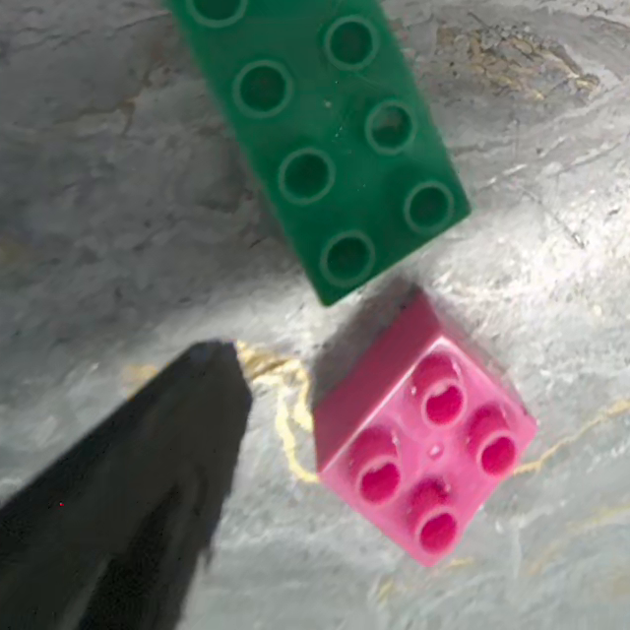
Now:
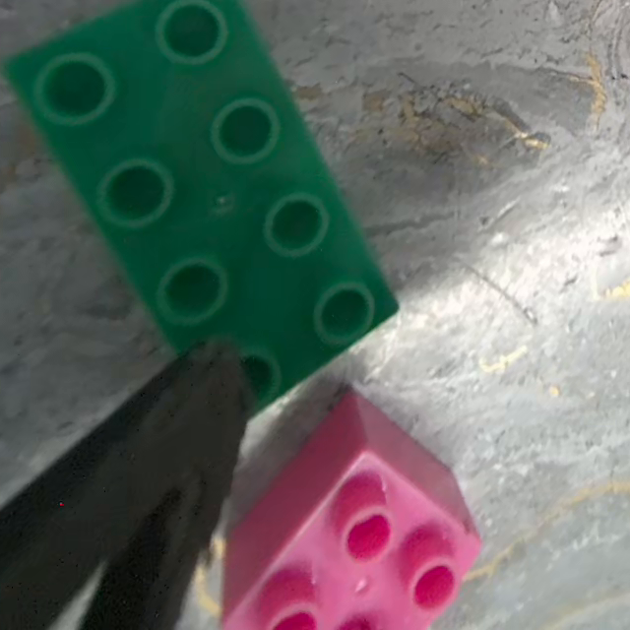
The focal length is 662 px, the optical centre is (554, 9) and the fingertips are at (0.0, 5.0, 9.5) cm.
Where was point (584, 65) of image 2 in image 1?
out of view
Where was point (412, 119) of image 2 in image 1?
[479, 55]
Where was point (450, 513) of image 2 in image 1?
[511, 399]
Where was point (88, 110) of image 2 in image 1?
[226, 16]
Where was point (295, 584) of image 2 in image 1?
[381, 441]
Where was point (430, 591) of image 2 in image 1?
[495, 459]
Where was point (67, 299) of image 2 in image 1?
[187, 192]
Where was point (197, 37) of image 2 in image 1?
out of view
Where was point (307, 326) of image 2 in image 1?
[398, 216]
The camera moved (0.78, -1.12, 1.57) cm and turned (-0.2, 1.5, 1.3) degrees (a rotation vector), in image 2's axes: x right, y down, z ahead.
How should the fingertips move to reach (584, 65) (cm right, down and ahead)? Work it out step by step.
Same point in image 1: out of view, so can't triangulate
Estimated depth ≈ 15.0 cm
Right of the camera = (x − centre x) × depth / focal length = (584 − 554) × 15.0 / 662 = 0.7 cm
Down from the camera = (y − centre y) × depth / focal length = (65 − 9) × 15.0 / 662 = 1.3 cm
Offset = (right, down, depth) − fingertips = (0.7, 1.3, 15.0) − (0.0, 5.0, 9.5) = (0.7, -3.7, 5.5) cm
If I closed now, would that point be between the fingertips? no
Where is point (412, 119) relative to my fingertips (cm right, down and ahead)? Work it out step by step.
Same point in image 1: (479, 55)
Lens distortion: small
With the camera's turn undone = (479, 55) rotated by (0.2, -1.5, -1.3) degrees = (462, 55)
Disparity in y = 55 − 119 = -64 px
Pixels from centre = 55 − 9 = 46 px
Depth = (focal length × move down − pixels from centre × move ahead) / disparity = (662 × (-1.12) − 46 × 1.57) / (-64) = (-741.44 − 72.22) / (-64) = -813.66 / (-64) = 12.7 cm
Right of the camera = (x − centre x) × depth / focal length = (412 − 554) × 12.7 / 662 = -2.7 cm
Down from the camera = (y − centre y) × depth / focal length = (119 − 9) × 12.7 / 662 = 2.1 cm
Offset = (right, down, depth) − fingertips = (-2.7, 2.1, 12.7) − (0.0, 5.0, 9.5) = (-2.7, -2.9, 3.2) cm
If I closed now, would that point be between the fingertips? no
